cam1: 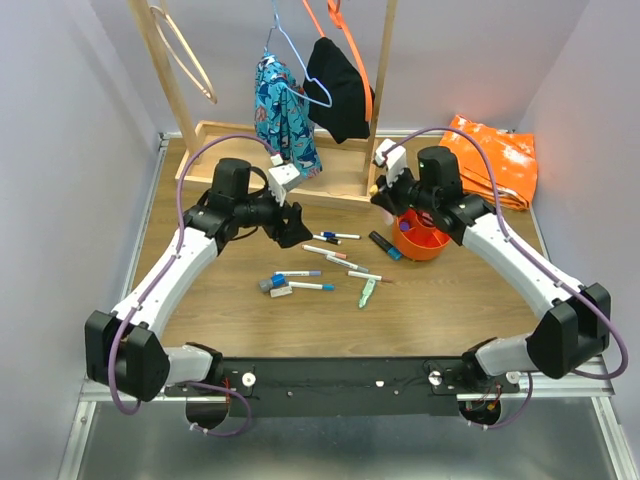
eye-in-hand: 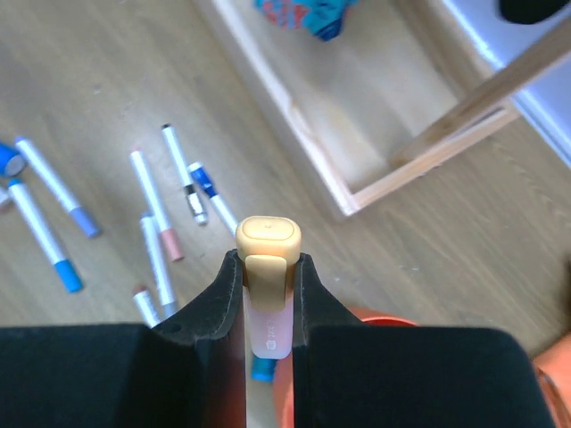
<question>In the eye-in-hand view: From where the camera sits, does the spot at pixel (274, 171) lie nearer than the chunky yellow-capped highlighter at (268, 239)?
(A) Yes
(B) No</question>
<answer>(B) No</answer>
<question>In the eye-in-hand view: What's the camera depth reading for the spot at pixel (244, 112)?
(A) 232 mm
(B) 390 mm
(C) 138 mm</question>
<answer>(B) 390 mm</answer>
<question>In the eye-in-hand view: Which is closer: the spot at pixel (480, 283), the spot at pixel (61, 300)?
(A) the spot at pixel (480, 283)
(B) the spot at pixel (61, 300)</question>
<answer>(B) the spot at pixel (61, 300)</answer>
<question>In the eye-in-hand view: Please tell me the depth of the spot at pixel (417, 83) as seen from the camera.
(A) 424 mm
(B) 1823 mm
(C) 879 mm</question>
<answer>(A) 424 mm</answer>
